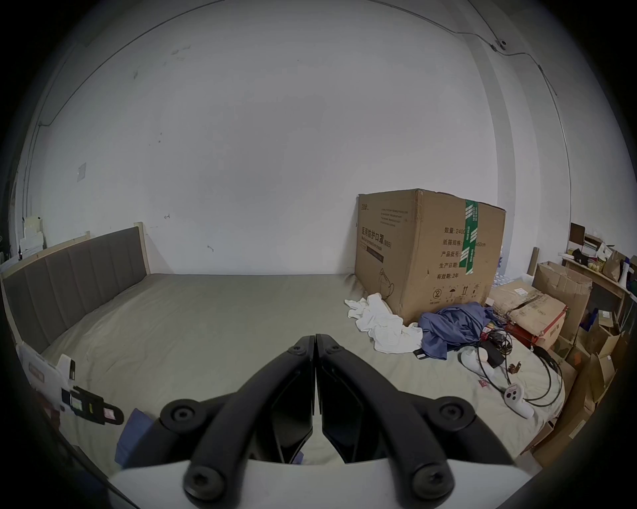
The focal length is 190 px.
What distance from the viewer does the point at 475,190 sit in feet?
3.693

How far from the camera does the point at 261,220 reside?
1067mm

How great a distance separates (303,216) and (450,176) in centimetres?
110.8

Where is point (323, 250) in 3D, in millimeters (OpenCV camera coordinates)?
(28, -31, 1153)

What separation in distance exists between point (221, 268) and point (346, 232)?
828 millimetres

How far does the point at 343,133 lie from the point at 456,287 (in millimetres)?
1004

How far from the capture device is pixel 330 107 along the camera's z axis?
3.003 feet

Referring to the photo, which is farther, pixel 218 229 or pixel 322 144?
pixel 218 229

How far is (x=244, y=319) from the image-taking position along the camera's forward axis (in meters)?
0.665

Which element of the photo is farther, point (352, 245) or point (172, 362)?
point (352, 245)

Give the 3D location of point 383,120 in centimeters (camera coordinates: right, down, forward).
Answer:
(40.8, -85.4, 95.7)

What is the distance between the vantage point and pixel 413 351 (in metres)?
0.494

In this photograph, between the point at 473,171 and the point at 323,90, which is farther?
the point at 473,171

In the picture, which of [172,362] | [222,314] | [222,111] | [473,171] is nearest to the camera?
[172,362]

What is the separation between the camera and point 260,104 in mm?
869

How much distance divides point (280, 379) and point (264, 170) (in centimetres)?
111.4

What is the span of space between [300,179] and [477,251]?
3.152 ft

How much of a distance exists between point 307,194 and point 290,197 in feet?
0.324

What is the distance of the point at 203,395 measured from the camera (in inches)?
12.52

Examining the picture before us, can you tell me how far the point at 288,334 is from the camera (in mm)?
601

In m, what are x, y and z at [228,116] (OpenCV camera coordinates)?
(-0.555, -0.854, 0.866)

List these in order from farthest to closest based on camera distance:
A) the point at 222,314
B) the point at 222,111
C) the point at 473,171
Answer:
1. the point at 473,171
2. the point at 222,111
3. the point at 222,314

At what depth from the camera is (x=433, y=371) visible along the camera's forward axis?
406 millimetres
